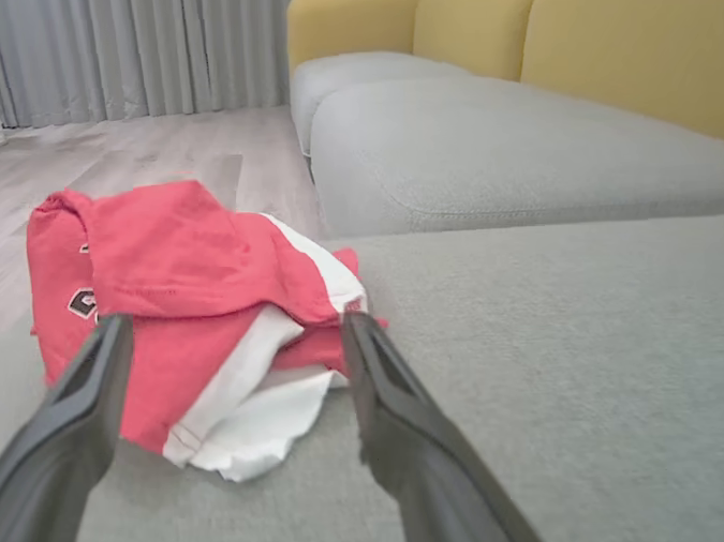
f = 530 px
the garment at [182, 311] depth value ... 24.7 centimetres.
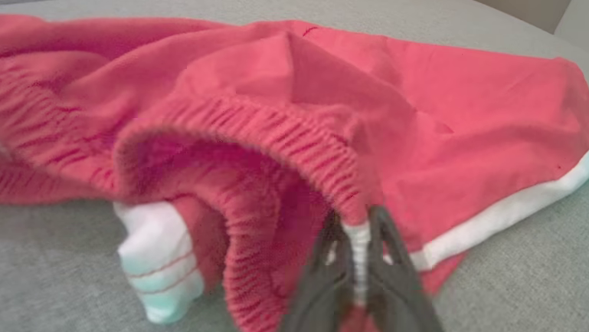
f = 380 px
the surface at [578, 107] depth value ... 22.3 centimetres.
